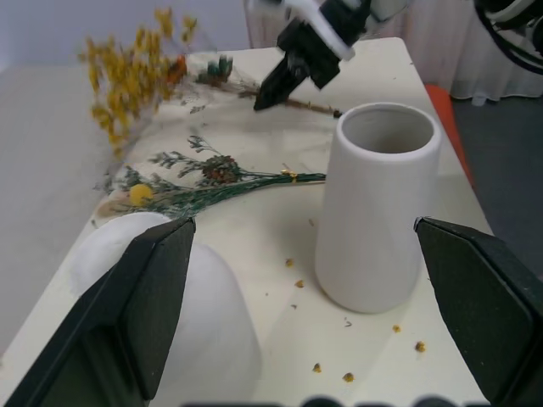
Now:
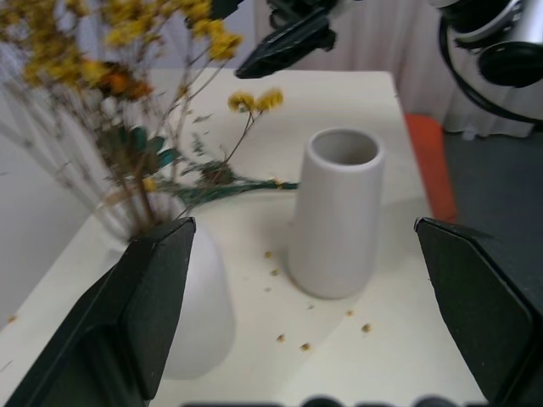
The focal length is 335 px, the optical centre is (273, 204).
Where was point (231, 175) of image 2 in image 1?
[237, 170]
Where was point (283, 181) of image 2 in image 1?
[298, 173]
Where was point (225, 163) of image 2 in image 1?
[229, 157]
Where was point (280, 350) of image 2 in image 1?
[317, 383]
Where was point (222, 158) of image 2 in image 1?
[226, 152]
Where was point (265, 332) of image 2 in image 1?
[297, 361]
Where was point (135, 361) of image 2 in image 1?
on the gripper
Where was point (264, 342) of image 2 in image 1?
[297, 374]
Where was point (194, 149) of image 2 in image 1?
[193, 145]
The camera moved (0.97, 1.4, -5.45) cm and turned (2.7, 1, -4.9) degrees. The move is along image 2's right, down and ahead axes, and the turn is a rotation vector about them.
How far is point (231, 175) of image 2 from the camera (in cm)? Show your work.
Match in image 1: (237, 170)
Lens distortion: small
With the camera's turn undone = (237, 170) rotated by (-2.7, -1, 4.9) degrees = (234, 183)
Shift in y = 183 - 175 = 8 px, too small to triangulate
Estimated depth ≈ 40.9 cm
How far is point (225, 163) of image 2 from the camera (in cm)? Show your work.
Match in image 1: (229, 157)
Lens distortion: small
With the camera's turn undone = (229, 157) rotated by (-2.7, -1, 4.9) degrees = (227, 169)
Shift in y = 169 - 163 = 6 px, too small to triangulate
Estimated depth ≈ 40.3 cm
